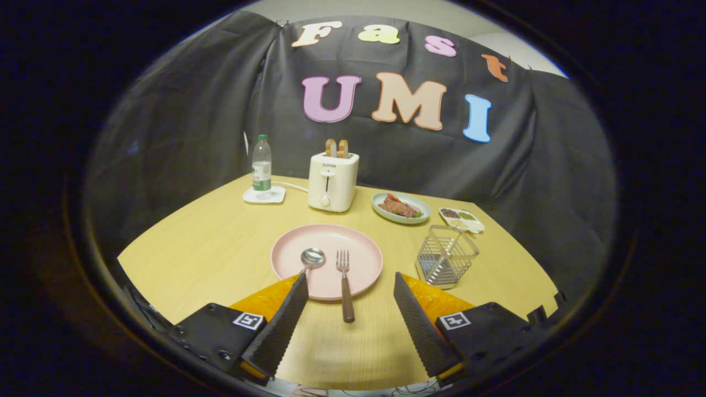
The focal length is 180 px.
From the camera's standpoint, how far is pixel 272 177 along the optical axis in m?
0.748

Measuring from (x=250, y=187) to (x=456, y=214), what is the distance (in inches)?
31.51

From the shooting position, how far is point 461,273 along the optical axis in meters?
0.278

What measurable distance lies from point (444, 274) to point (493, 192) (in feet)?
2.778

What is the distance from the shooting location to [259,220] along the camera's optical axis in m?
0.427

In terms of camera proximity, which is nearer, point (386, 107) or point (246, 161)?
point (386, 107)

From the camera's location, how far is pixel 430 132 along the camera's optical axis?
2.477 ft

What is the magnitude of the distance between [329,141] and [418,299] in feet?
1.790

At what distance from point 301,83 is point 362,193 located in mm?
715

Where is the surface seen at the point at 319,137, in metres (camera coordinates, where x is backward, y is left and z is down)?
(-0.804, 0.181, -0.383)

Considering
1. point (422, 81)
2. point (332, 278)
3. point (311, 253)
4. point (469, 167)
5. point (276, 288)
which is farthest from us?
point (469, 167)

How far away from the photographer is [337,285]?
274mm

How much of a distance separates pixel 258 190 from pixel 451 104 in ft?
3.137

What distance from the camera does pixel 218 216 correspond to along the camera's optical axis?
405mm

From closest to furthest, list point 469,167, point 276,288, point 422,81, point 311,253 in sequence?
point 276,288, point 311,253, point 422,81, point 469,167

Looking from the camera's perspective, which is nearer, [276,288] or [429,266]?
[276,288]

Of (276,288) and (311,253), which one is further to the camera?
(311,253)

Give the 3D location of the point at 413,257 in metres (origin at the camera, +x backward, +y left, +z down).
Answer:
(-0.375, -0.128, 0.133)

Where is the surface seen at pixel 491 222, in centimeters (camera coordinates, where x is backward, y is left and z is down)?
(-58.9, -55.0, 7.8)

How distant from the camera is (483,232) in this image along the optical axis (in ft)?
1.658

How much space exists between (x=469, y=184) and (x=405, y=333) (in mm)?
891

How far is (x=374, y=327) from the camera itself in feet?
0.666

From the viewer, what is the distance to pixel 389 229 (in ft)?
1.584
